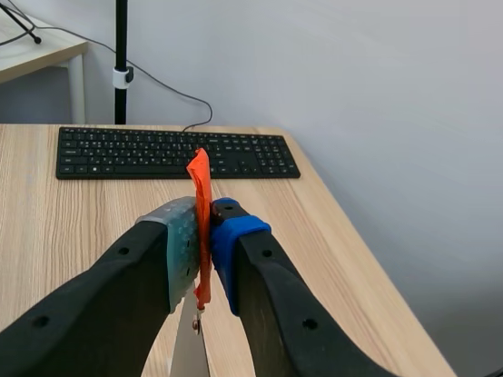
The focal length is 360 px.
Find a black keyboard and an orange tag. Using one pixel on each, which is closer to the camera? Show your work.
Black keyboard: at (176, 151), depth ≈ 61.3 cm
Orange tag: at (203, 233), depth ≈ 12.3 cm
Comparison: 12.3 < 61.3
Closer to the camera: orange tag
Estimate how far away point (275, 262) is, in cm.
8.7
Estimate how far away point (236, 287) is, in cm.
10.6
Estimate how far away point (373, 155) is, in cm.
72.5
